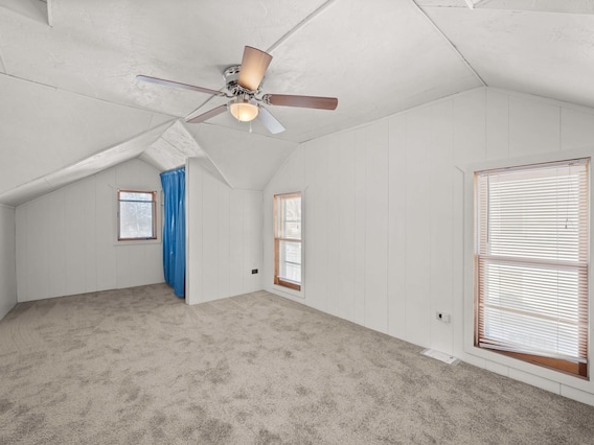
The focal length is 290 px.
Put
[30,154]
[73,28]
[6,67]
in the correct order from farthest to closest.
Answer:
[30,154]
[6,67]
[73,28]

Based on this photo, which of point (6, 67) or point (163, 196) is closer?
point (6, 67)

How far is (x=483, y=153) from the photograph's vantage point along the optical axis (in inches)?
103

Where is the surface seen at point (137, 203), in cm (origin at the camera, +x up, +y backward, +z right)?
(39, -577, -321)

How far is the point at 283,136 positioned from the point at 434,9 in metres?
2.74

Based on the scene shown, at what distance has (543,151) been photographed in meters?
2.29

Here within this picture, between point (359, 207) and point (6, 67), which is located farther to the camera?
point (359, 207)

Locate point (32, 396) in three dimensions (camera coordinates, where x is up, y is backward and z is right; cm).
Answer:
(-133, -219, -201)

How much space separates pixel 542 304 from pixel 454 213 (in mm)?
1002

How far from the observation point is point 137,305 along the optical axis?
14.7ft

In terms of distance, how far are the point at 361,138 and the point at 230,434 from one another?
3.24 metres

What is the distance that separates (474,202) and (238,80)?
230 cm

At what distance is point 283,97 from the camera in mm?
2067

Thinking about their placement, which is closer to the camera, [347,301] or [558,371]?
[558,371]

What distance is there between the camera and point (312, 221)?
4320 mm

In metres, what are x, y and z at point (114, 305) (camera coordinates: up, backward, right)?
(-1.30, -4.48, -2.85)

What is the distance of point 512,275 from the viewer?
2513 millimetres

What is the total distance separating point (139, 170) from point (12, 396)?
4337 millimetres

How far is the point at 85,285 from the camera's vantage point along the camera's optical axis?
519 centimetres

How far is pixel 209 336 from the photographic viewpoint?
10.9 feet

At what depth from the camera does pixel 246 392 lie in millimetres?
2277

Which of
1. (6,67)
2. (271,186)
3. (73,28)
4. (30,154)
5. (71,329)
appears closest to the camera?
(73,28)

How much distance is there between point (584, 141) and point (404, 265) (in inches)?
70.2
